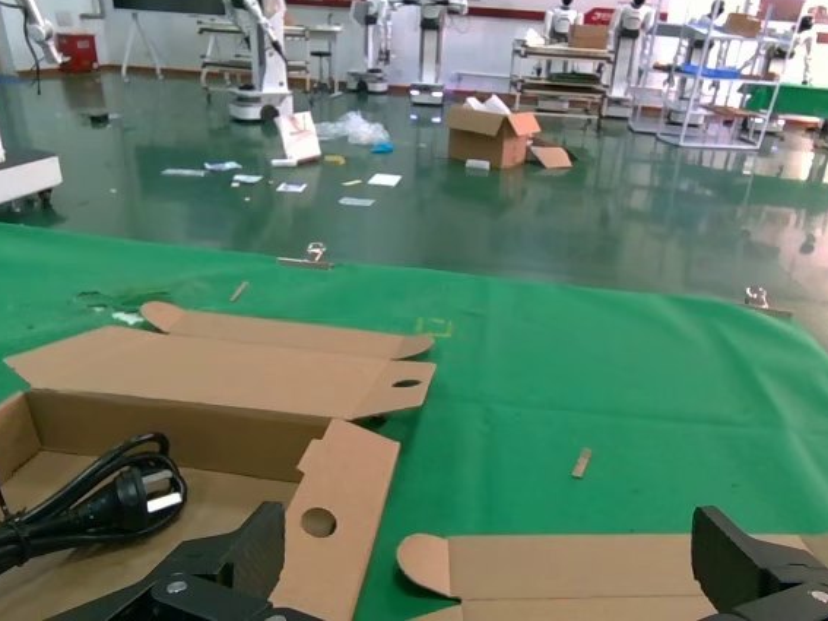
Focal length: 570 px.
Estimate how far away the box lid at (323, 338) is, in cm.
59.2
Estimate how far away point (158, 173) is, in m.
3.494
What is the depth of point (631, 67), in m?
5.264
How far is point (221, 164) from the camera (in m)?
3.715
